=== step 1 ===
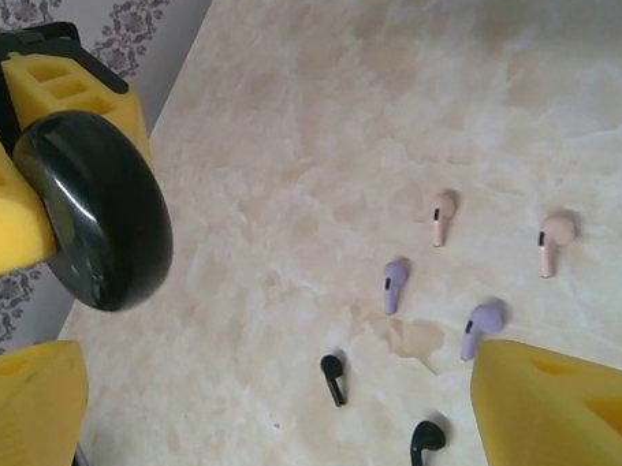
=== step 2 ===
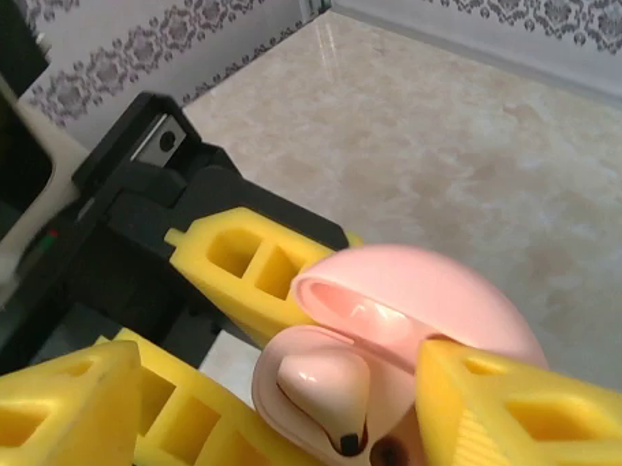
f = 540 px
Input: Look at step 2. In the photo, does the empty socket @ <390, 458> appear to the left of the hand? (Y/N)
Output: N
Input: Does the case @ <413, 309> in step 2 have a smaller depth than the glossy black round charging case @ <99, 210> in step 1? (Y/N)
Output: Y
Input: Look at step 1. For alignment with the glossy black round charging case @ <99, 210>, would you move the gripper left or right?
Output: left
